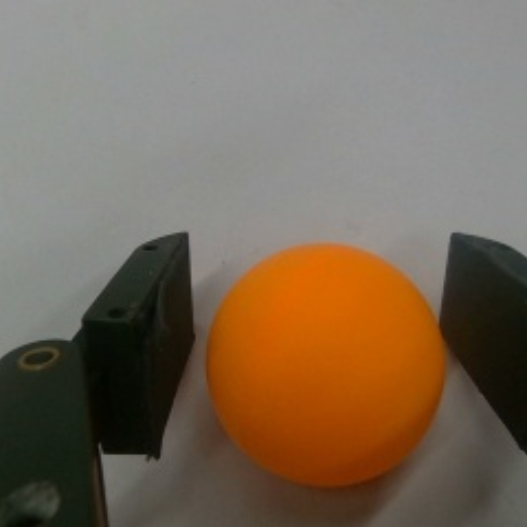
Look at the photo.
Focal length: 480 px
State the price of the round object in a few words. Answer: Can't tell from the photo.
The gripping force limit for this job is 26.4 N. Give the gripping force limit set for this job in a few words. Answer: 26.4 N
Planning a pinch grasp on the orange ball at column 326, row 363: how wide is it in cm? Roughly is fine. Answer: roughly 4 cm
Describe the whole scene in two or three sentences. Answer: A smooth orange ball rests on a plain, pale grey-white surface. Dark gripper fingers are on either side of it, with more of the gripper visible at the lower left.
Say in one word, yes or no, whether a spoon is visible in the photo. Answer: No
